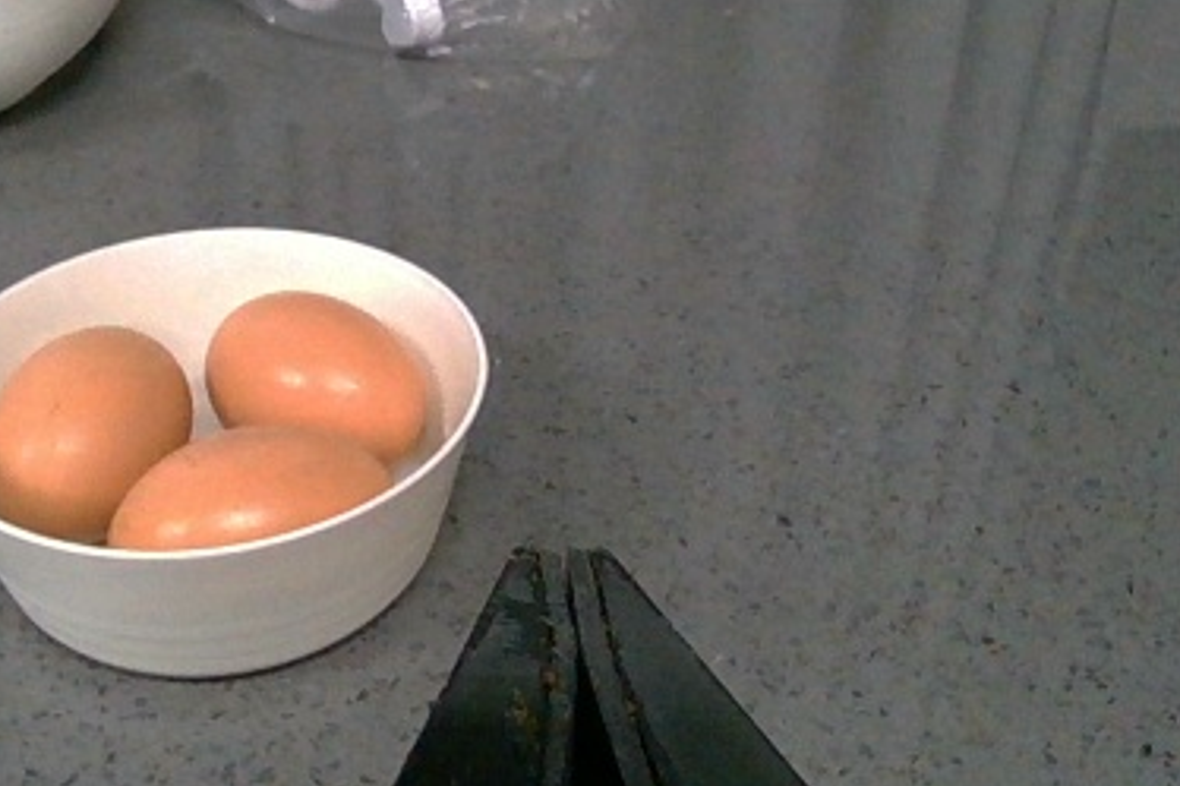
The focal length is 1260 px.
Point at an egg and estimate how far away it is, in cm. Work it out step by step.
Pixel: (269, 478)
Opposite edges: (117, 509), (377, 457)
Size in pixels = sqrt((377 - 117)**2 + (509 - 457)**2) = 265 px
Actual size ~ 5.0 cm
Depth = focal length * actual size / size in pixels = 1260 * 5.0 / 265 = 23.8 cm
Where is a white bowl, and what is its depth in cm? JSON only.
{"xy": [276, 601], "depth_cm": 22.5}
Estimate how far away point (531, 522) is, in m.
0.29
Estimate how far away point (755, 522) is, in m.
0.28
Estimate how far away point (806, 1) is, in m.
0.61
